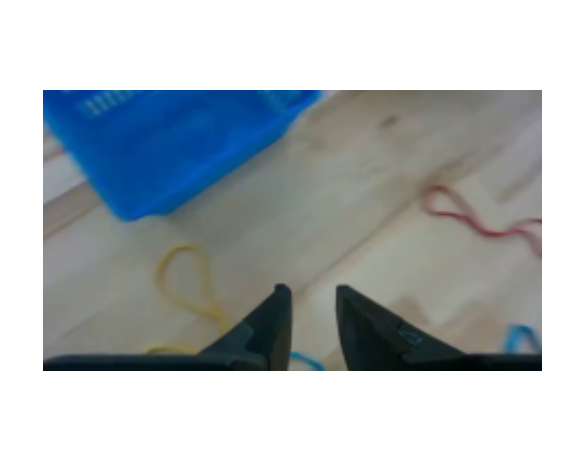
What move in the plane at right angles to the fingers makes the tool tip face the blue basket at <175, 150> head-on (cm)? 10 to the left; 5 up
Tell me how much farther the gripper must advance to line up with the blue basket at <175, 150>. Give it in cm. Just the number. 14
